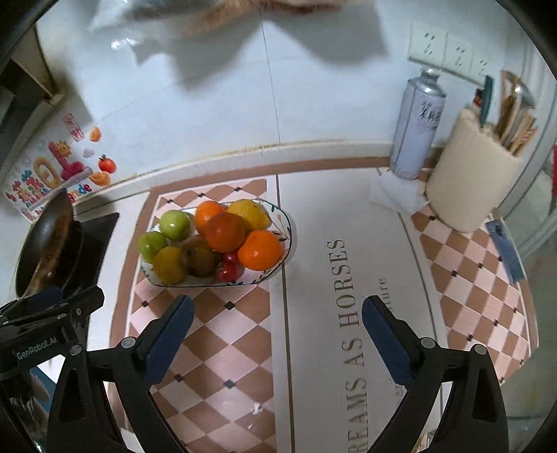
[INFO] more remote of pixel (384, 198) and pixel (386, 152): pixel (386, 152)
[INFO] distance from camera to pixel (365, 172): 0.42m
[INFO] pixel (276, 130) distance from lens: 0.40m
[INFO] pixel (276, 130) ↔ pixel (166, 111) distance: 0.23m
